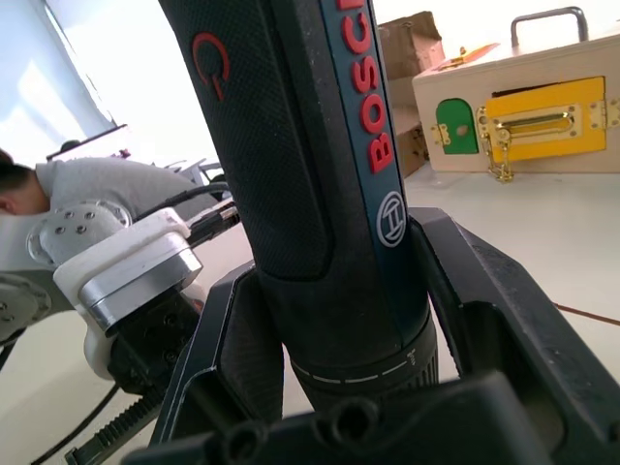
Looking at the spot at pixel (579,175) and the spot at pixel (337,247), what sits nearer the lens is the spot at pixel (337,247).
